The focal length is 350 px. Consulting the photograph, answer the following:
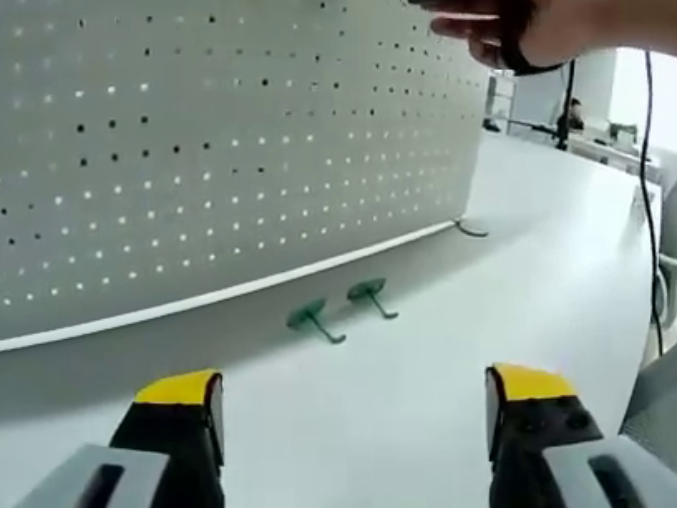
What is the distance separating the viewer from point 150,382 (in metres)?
0.234

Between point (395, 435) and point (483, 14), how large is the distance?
0.304 metres

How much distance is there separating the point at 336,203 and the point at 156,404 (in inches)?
12.34

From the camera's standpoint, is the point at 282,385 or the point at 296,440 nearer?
the point at 296,440

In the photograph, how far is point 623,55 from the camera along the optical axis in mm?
3155

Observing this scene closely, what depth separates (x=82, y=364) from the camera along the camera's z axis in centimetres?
22.9

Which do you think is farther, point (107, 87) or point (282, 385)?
point (282, 385)

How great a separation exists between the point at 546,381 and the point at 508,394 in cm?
1.5

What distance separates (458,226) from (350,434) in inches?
16.40

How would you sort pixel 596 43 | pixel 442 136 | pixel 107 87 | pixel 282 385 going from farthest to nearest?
pixel 442 136
pixel 282 385
pixel 107 87
pixel 596 43

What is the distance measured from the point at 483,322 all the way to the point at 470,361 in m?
0.062

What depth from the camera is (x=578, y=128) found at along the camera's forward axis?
10.192ft

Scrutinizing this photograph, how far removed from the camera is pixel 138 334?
0.277 m

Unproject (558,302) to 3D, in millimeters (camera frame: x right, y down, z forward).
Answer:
(268, 68, 369)

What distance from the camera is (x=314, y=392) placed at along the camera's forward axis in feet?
0.829

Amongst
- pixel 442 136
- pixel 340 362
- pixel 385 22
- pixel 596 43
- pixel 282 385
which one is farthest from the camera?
pixel 442 136

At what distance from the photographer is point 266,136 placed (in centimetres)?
29.3

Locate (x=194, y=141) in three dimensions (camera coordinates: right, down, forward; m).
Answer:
(-0.116, -0.087, 0.255)

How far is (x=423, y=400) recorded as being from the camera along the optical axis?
251 millimetres

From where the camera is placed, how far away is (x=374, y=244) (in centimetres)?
45.1

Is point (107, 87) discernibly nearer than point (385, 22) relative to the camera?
Yes

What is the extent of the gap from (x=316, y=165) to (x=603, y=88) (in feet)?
17.927

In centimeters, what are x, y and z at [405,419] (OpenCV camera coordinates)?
(4.7, 12.2, 23.5)
